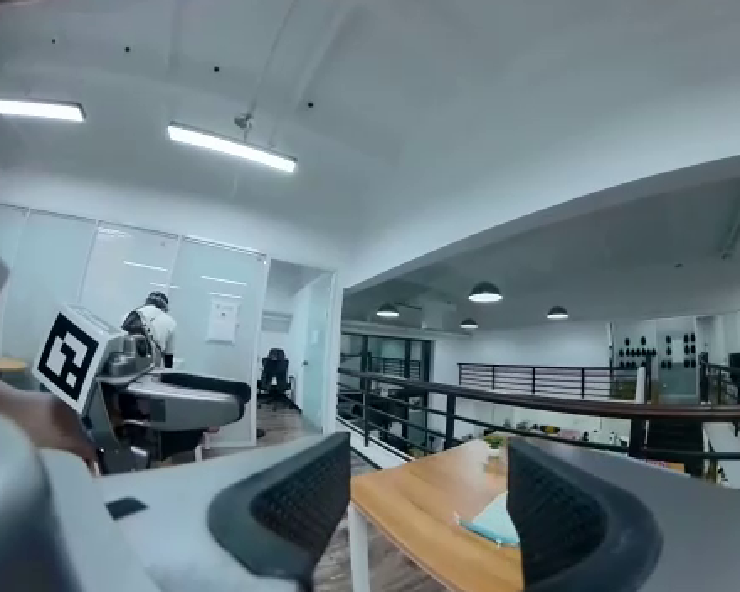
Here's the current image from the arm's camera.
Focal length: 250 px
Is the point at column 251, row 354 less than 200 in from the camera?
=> Yes
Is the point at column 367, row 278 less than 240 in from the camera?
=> Yes
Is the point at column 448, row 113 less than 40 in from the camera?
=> No
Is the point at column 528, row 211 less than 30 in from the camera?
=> No
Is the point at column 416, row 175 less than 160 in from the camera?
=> Yes
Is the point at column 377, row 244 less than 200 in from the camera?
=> Yes
